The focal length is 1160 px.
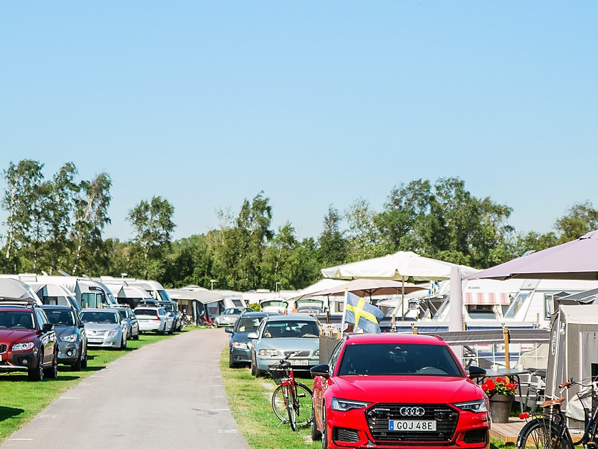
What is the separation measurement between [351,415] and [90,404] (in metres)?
9.17

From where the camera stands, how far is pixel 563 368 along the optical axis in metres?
16.1

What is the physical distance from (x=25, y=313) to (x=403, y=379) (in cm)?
1662

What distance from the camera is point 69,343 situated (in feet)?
105

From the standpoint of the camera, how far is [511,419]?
59.3 feet

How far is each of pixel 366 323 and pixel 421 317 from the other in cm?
1612

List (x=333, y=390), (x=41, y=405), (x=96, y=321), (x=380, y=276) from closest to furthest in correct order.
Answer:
(x=333, y=390), (x=41, y=405), (x=380, y=276), (x=96, y=321)

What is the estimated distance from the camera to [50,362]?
2855 centimetres

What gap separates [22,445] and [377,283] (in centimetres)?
1839

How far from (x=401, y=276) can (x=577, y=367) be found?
11.1 metres

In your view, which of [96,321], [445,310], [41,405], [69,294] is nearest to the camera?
[41,405]

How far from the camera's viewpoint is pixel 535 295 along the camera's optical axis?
3095cm

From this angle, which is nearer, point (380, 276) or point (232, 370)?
point (380, 276)

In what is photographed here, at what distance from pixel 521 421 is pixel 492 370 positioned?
3.02m

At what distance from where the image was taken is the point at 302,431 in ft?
58.6

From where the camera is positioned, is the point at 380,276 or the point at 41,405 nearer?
the point at 41,405

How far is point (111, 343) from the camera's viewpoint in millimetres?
44191

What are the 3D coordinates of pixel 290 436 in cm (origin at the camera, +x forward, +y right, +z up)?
(1720, -13, -314)

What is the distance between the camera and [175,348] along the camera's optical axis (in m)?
46.8

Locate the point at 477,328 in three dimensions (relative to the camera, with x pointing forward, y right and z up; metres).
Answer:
(26.49, 4.02, -2.34)

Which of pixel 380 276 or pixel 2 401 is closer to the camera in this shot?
pixel 2 401

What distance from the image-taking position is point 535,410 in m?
17.1

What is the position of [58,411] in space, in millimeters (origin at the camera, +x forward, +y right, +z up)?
(20409, -4280, -3338)
